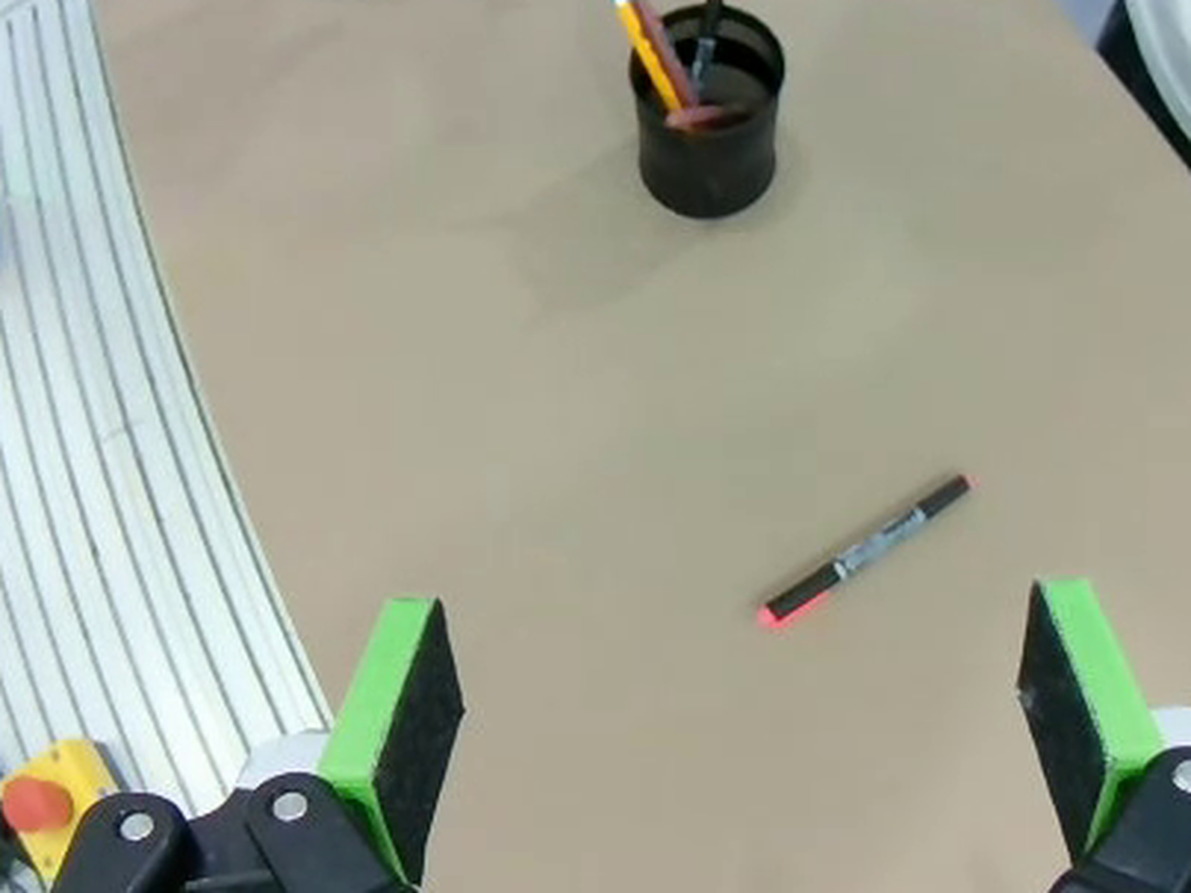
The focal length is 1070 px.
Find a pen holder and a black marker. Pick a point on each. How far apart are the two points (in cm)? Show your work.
Pen holder: pixel (708, 139), depth ≈ 54.4 cm
Black marker: pixel (865, 552), depth ≈ 54.6 cm
Gap in the image plane ≈ 22.8 cm
Depth gap = 54.6 - 54.4 = 0.2 cm
Distance = √(gap in the image plane² + depth gap²) = √(22.8² + 0.2²) = 22.8 cm
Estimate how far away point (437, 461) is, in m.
0.57
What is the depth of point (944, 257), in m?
0.62
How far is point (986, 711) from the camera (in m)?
0.52
